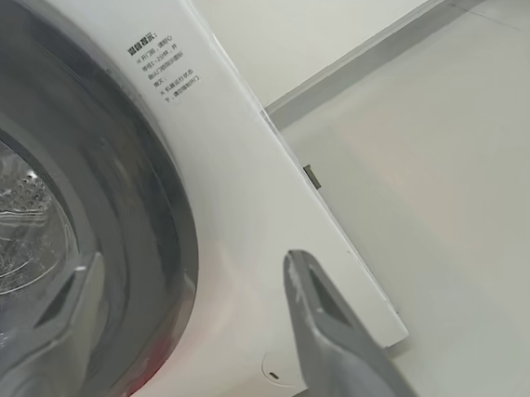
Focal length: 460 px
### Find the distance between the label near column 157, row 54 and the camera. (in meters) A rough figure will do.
approximately 0.31 metres

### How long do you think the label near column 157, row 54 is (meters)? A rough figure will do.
approximately 0.04 metres

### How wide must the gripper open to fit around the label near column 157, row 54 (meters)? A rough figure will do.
approximately 0.03 metres

